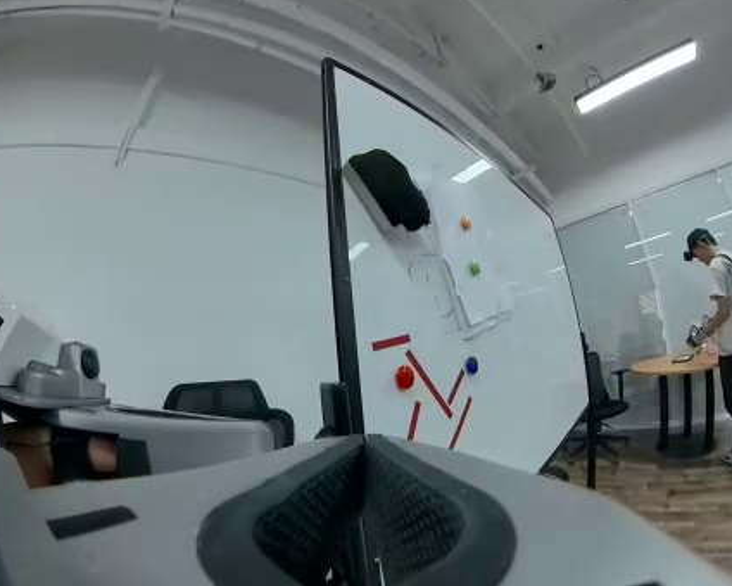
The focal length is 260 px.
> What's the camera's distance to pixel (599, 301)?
2359 mm
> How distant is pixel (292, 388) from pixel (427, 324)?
889 mm
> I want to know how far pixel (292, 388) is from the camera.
1067 mm
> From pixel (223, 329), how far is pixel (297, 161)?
1060 mm
